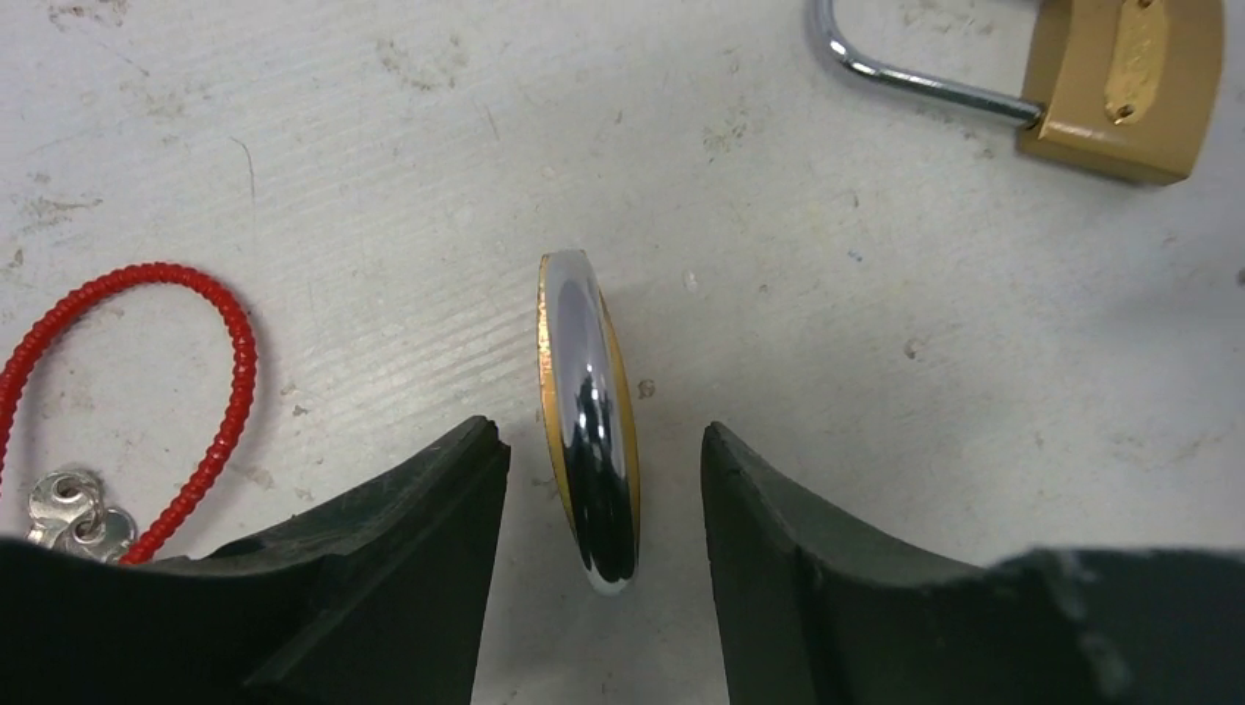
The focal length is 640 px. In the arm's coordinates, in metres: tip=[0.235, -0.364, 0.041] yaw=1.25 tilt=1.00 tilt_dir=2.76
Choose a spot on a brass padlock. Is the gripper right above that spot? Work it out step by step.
Brass padlock: at (1109, 116)
Where the gripper would land: (597, 432)
Offset right in the image: about 0.142 m
Offset up in the image: about 0.087 m
Image right, in the arm's axes = (cos(yaw), sin(yaw)) = (cos(1.25), sin(1.25)) = (0.315, 0.949)
Image up, in the arm's axes = (-sin(yaw), cos(yaw)) = (-0.949, 0.315)
Move = offset right * image right + offset up * image up = 0.142 * (0.315, 0.949) + 0.087 * (-0.949, 0.315) = (-0.038, 0.162) m
New position = tip + move = (0.235, -0.364) + (-0.038, 0.162) = (0.197, -0.202) m
Length of the move = sqrt((-0.038)^2 + 0.162^2) = 0.166 m
Lined up (within 0.02 m)? 0.166 >= 0.02, so no
